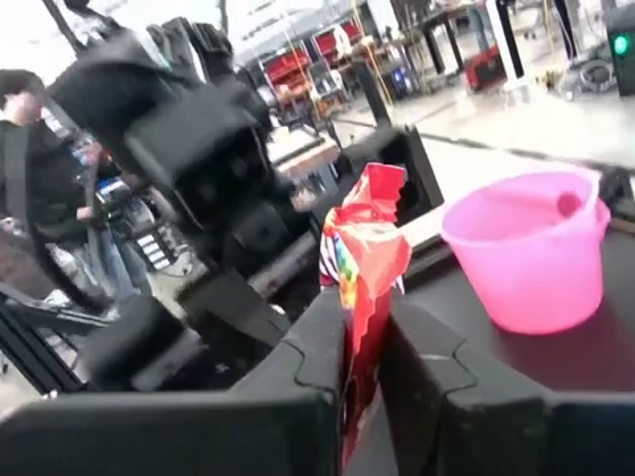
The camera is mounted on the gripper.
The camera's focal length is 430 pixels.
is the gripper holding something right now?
Yes, it is.
the depth at the red packet at (363, 270)? Use feet.
0.3 feet
Figure out the depth difference between the spot at (438, 81) and the closer spot at (521, 263)
Use feet.
16.8 feet
How far is the spot at (233, 302) from the red packet at (363, 270)? Use feet.
0.4 feet
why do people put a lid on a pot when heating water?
The lid traps heat and steam, so the water boils faster.
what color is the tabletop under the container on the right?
The tabletop is black.
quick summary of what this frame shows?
A gripper holds a shiny red wrapper over a dark table with a pink bucket-like container, with black robot arm hardware on the left and a cluttered lab or workshop behind.
